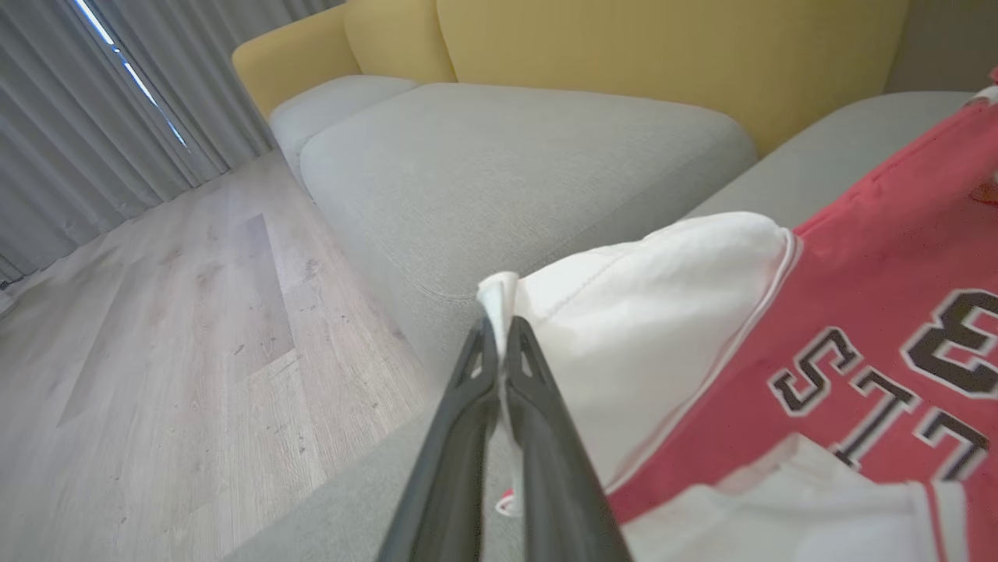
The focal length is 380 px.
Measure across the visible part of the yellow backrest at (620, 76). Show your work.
Actual size ≈ 110.9 cm
Edge pixels: (456, 76), (886, 76)
Size in the image = 886 - 456 = 430 px
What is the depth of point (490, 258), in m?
0.439
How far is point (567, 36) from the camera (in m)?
0.810
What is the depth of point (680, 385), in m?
0.140
